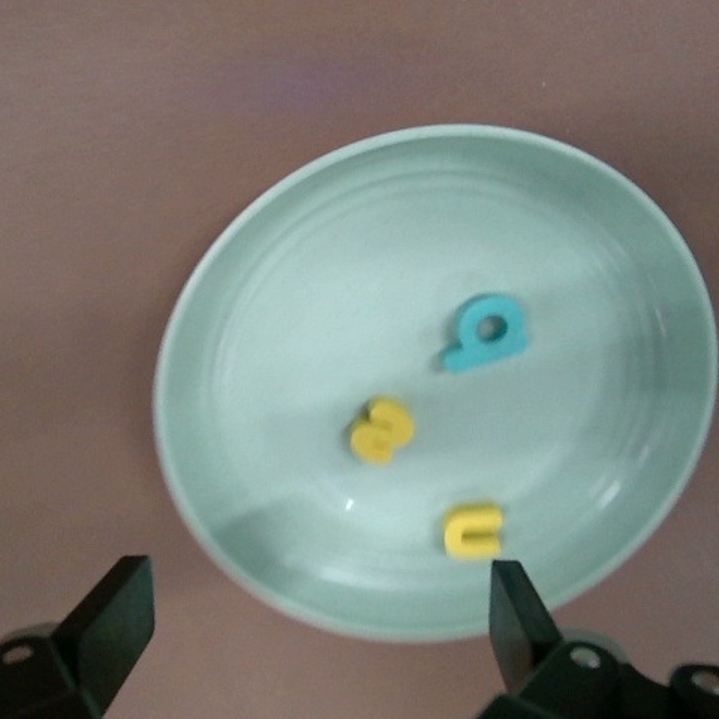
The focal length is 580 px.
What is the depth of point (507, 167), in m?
0.186
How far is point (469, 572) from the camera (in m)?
0.249
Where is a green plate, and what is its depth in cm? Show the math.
Location: (256, 300)
Edge pixels: (155, 384), (716, 384)
Size in pixels = 716 - 155 = 561 px
Actual size ~ 19.4 cm
Distance = focal length * actual size / size in pixels = 580 * 19.4 / 561 = 20.1 cm
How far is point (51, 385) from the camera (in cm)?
21.5
